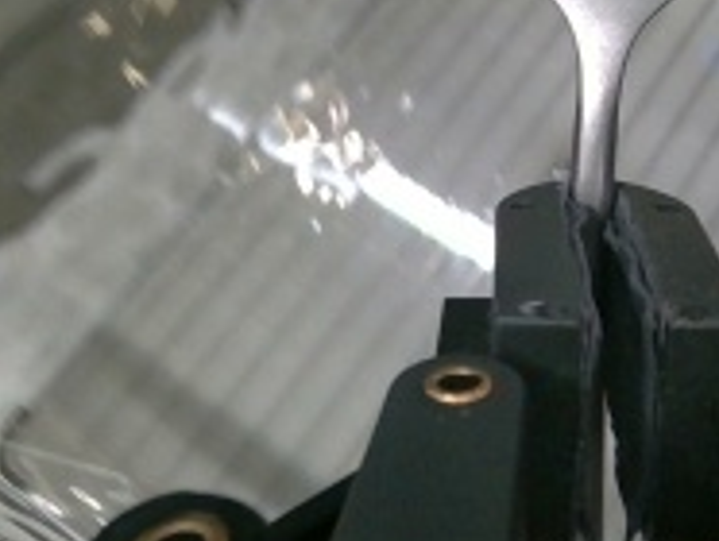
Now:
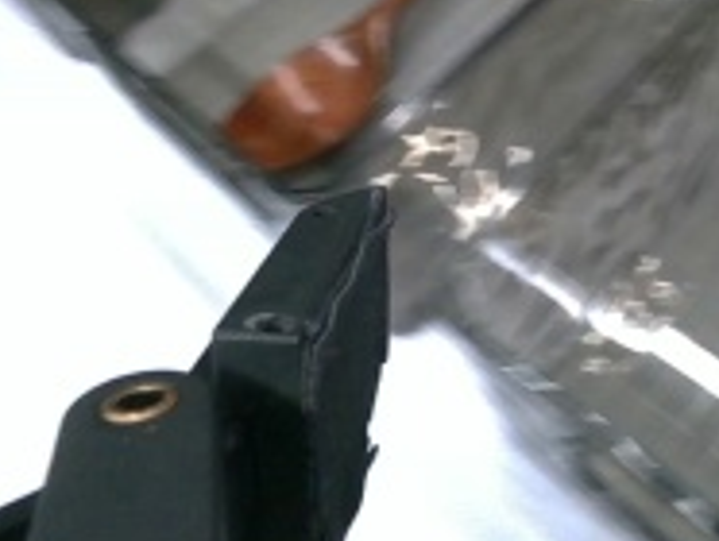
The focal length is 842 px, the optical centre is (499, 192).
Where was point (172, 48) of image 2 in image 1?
out of view
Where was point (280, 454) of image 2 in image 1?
on the gripper
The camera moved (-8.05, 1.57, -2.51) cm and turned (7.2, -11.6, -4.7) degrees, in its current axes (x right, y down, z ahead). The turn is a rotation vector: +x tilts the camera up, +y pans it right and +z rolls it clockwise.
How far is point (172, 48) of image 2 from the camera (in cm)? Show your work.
Same point in image 1: out of view, so can't triangulate
Depth: about 31.6 cm
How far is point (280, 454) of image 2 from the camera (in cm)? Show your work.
Same point in image 1: it moves with the camera, so can't triangulate
Depth: about 7.0 cm
